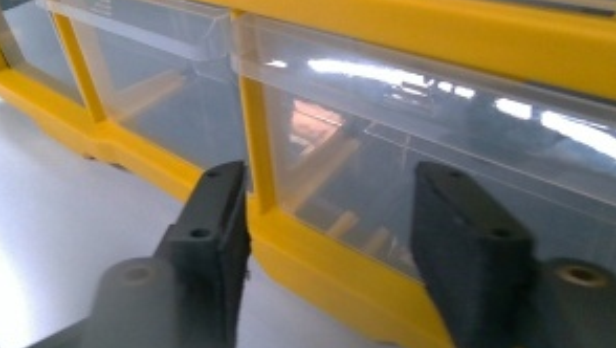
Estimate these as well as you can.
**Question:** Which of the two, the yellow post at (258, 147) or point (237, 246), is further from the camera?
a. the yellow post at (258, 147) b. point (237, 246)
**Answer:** a

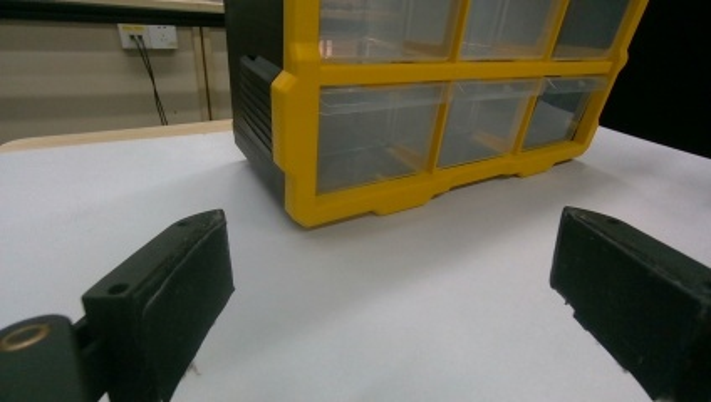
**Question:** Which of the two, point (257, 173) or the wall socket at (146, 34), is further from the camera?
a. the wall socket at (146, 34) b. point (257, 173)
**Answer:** a

